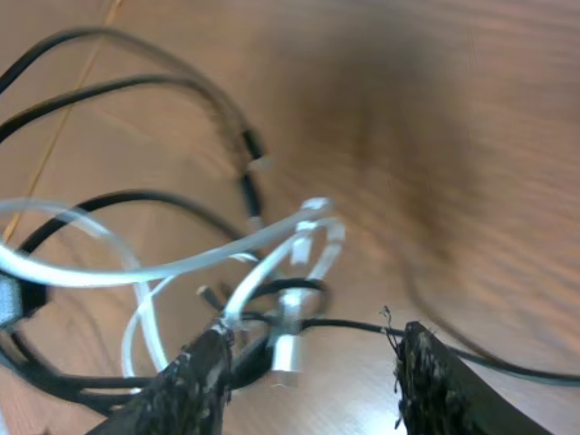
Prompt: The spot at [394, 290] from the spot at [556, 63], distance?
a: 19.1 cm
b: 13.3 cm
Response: a: 19.1 cm

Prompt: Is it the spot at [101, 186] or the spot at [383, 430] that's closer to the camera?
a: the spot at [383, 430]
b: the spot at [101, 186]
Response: a: the spot at [383, 430]

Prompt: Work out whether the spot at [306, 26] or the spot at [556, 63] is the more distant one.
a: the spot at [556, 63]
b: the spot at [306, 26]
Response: b: the spot at [306, 26]

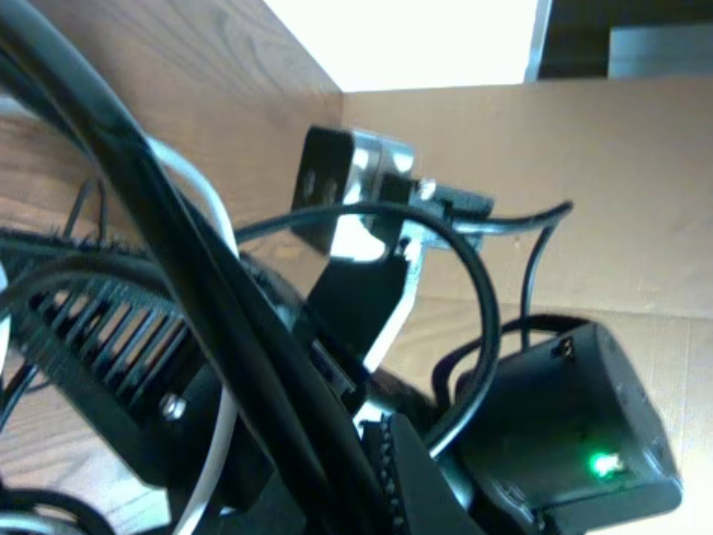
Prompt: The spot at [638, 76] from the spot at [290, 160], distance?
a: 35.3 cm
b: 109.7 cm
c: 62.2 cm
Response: c: 62.2 cm

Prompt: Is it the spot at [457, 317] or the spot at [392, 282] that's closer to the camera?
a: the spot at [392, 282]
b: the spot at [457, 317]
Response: a: the spot at [392, 282]

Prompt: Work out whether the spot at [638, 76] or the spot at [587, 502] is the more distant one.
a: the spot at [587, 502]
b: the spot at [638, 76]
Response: b: the spot at [638, 76]

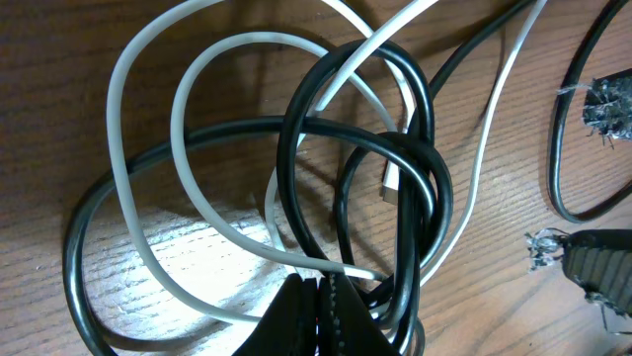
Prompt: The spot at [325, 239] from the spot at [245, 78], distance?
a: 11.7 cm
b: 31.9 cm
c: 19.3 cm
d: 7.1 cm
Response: d: 7.1 cm

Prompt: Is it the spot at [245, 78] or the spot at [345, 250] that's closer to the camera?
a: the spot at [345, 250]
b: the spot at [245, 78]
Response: b: the spot at [245, 78]

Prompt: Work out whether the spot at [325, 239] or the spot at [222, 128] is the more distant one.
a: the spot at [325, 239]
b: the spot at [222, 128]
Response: a: the spot at [325, 239]

